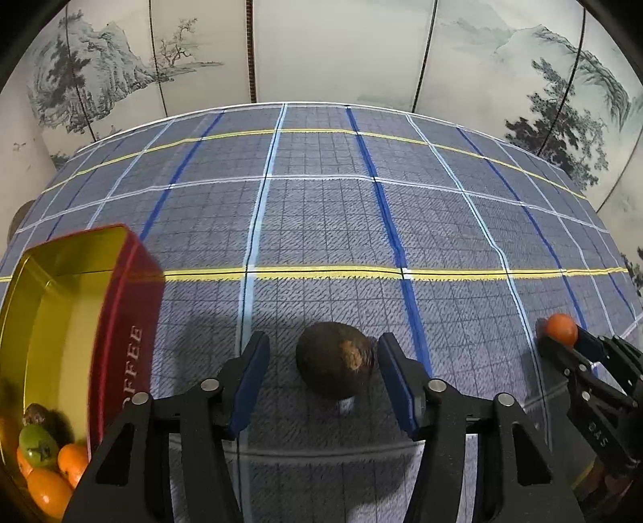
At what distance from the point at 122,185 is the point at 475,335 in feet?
1.261

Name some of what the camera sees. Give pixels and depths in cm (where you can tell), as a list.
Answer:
- red toffee tin (133, 282): 10.9 cm
- orange-red fruit (562, 328)
- dark brown round fruit (336, 364): 10.4 cm
- painted folding screen (342, 52)

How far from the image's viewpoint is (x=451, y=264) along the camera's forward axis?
17.0 centimetres

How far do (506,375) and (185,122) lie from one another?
20.19 inches

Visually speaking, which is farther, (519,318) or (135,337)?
(519,318)

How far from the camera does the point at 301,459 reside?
9.8 cm

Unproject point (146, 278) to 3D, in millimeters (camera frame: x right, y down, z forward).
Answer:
(-107, 4, 123)

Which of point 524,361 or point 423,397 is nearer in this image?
point 423,397

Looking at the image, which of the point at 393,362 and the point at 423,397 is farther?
the point at 393,362

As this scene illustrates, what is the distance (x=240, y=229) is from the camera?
0.581 ft

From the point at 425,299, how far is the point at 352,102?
70.9cm

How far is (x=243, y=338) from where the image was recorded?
13.3 centimetres

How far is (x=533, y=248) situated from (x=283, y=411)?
276 mm

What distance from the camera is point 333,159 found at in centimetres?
23.9

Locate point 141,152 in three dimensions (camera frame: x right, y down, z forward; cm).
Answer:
(-26.8, -17.8, 26.1)

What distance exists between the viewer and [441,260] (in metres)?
0.172

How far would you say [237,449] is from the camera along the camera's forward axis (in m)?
0.097

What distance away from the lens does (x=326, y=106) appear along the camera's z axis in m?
0.343
